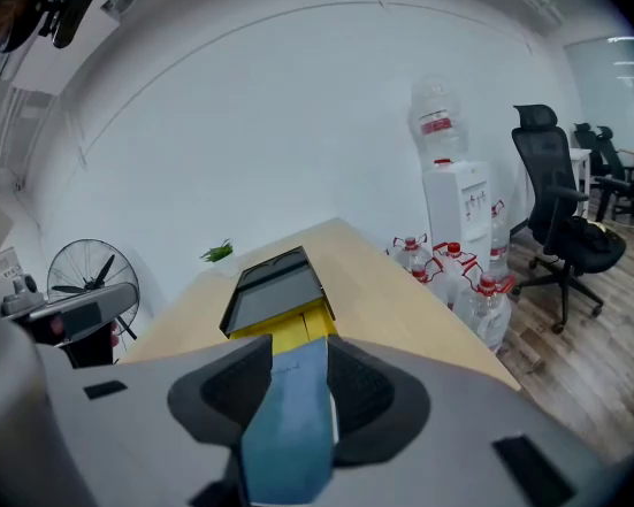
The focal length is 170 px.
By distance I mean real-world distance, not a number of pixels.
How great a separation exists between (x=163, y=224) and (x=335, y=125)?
1203 mm

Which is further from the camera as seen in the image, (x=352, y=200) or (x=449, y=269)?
(x=352, y=200)

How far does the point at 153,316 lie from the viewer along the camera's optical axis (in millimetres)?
1115

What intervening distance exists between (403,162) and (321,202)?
1.811ft

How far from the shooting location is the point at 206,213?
2.944ft

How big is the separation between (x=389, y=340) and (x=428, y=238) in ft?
3.678

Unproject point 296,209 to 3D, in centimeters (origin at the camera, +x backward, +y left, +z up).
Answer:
(-95.5, 11.5, 24.6)

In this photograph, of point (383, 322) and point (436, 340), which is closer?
point (436, 340)

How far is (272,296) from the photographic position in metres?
0.337

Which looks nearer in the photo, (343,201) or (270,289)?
(270,289)

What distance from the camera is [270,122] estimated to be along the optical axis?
2.520ft

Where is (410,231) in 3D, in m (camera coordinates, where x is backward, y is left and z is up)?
(-1.077, -0.613, 0.141)

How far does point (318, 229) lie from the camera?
2.959ft

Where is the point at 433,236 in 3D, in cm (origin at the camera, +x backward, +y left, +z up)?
(-107.7, -79.2, 11.5)

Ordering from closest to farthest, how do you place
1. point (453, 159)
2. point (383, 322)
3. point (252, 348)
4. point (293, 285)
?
point (252, 348) → point (383, 322) → point (293, 285) → point (453, 159)

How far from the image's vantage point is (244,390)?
2.51 inches

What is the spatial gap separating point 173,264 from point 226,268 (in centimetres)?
66.5

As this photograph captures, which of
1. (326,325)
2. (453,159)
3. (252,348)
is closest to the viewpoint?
(252,348)

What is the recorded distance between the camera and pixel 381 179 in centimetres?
94.3

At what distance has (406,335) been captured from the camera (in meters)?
0.227

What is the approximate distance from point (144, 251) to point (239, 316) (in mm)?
1256

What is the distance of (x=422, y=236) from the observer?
0.947 m

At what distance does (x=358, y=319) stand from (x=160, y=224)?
127.1 centimetres
